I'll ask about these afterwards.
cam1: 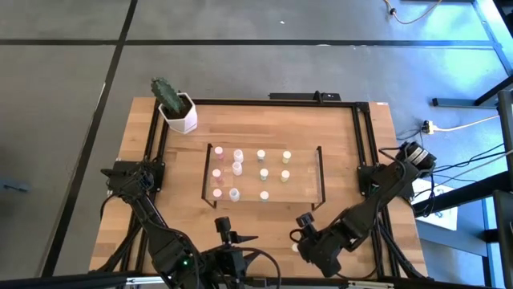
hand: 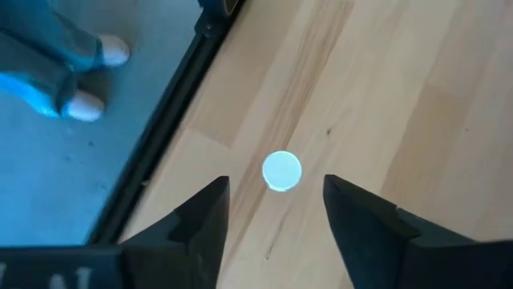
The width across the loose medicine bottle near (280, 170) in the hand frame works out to 3 cm.
